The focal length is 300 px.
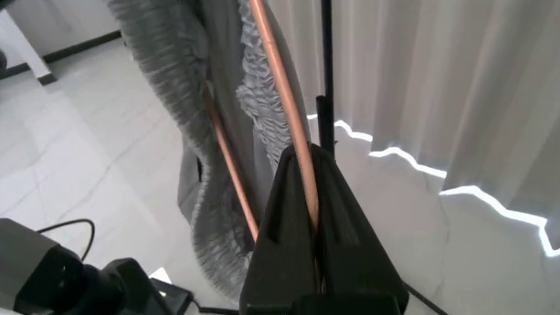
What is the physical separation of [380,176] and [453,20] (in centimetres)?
76.7

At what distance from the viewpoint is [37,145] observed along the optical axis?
2.210 metres

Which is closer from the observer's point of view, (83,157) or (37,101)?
(83,157)

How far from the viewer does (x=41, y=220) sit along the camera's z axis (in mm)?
1634

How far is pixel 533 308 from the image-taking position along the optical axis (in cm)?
99.2

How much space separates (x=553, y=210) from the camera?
112.0 cm

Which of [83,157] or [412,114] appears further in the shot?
[83,157]

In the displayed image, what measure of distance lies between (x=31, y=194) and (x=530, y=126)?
2.595 m

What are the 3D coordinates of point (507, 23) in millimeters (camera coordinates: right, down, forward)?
(722, -426, 923)

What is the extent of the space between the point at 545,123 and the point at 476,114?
8.44 inches

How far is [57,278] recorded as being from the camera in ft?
1.298

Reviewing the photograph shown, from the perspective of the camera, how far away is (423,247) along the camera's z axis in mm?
1214

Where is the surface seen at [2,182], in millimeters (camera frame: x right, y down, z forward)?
(-1887, 168, 1965)

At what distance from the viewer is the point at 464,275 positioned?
110.7 cm

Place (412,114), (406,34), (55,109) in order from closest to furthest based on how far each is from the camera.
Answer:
(406,34) < (412,114) < (55,109)

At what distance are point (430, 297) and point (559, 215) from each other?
1.917 feet

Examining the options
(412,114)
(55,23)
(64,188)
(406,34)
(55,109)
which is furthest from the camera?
(55,23)

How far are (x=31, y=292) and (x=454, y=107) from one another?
4.603 ft

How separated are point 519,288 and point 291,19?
1564 millimetres

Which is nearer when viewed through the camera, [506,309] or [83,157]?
[506,309]

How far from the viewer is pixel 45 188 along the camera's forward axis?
1.835 metres

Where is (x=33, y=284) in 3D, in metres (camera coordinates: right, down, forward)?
(-0.318, 0.164, 0.372)

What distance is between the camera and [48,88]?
9.603 ft
